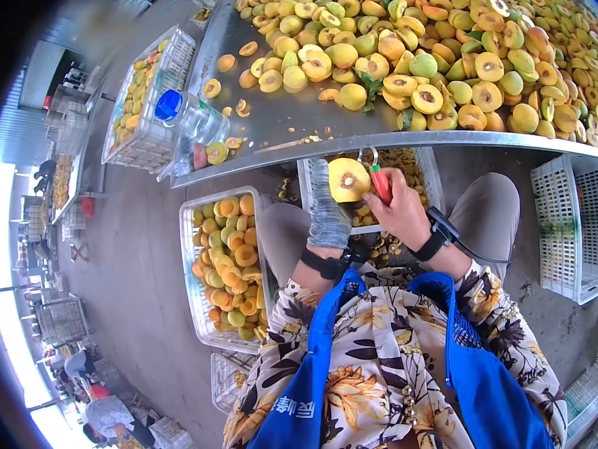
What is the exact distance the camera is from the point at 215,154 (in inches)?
20.30

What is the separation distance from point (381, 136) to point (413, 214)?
16.4 cm

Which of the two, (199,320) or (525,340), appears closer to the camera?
(525,340)

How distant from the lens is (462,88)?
299mm

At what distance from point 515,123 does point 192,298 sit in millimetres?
1078

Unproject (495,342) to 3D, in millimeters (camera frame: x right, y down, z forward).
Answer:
(247, 153, 182)

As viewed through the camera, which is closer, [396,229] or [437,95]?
[396,229]

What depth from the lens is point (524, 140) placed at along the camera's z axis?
0.263m

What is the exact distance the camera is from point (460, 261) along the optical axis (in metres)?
0.259

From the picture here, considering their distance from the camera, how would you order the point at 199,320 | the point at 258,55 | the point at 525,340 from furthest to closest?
the point at 199,320, the point at 258,55, the point at 525,340

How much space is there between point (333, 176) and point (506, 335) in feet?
1.140

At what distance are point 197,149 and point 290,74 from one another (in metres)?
0.279

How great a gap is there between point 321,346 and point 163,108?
1.523ft

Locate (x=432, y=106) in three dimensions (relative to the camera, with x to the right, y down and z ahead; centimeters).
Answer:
(23.8, -22.4, 33.2)

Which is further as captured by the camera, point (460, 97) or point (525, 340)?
point (460, 97)

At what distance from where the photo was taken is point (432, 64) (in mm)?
313

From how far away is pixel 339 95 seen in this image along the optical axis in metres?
0.431

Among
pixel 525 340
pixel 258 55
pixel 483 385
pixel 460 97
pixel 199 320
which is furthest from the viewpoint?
pixel 199 320

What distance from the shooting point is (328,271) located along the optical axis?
1.109ft

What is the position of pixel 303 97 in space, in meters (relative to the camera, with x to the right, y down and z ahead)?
(0.002, -0.297, 0.482)

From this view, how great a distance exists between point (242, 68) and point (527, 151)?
1.129 meters

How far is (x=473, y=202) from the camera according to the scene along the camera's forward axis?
36.0 centimetres

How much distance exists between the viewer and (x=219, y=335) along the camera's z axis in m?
0.770
